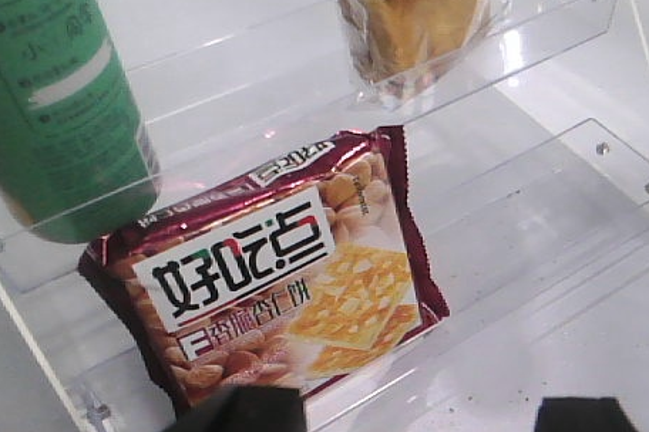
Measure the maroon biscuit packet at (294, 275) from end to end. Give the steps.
True span ~ 13.7 cm
Edges: (138, 344), (414, 224)
Apparent span = sqrt((414 - 138)**2 + (344 - 224)**2) = 301 px
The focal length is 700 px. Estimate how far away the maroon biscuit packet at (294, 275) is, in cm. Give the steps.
Depth = focal length * true span / apparent span = 700 * 13.7 / 301 = 31.9 cm
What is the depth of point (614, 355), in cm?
39.3
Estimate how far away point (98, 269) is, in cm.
27.1
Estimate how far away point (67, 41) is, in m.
0.246
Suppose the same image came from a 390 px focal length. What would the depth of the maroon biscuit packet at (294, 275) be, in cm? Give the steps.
Depth = focal length * true span / apparent span = 390 * 13.7 / 301 = 17.8 cm
